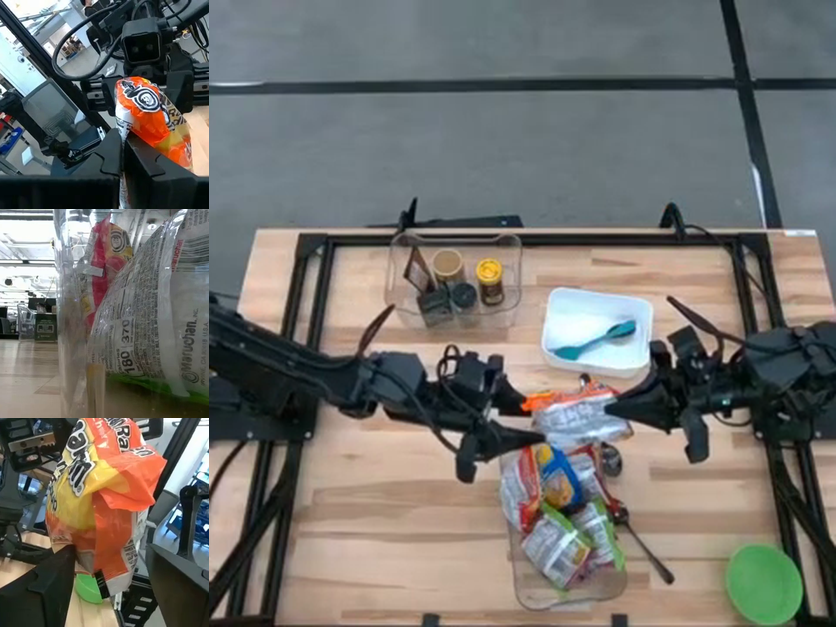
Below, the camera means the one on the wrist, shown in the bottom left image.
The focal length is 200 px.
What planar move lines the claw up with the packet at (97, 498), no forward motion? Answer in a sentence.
The planar move that aligns the end effector with the packet at (97, 498) is 0.9 cm left and 3.5 cm up.
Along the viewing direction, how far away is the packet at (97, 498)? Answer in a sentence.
The distance between the lens and the packet at (97, 498) is 8.1 cm.
